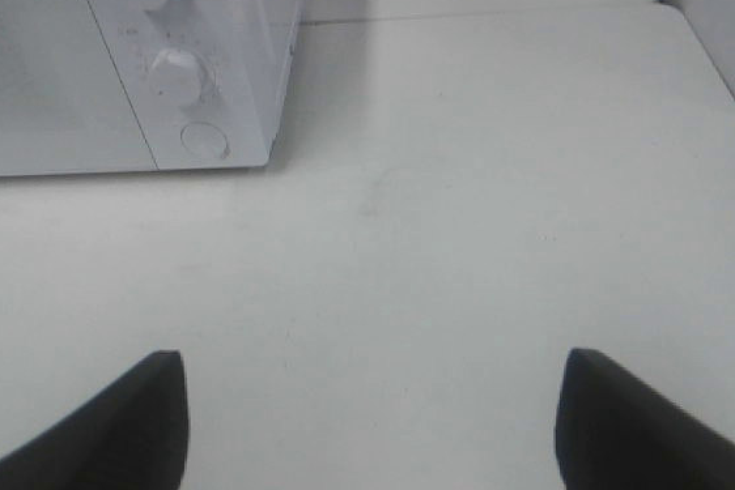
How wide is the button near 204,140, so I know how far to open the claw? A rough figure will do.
4 centimetres
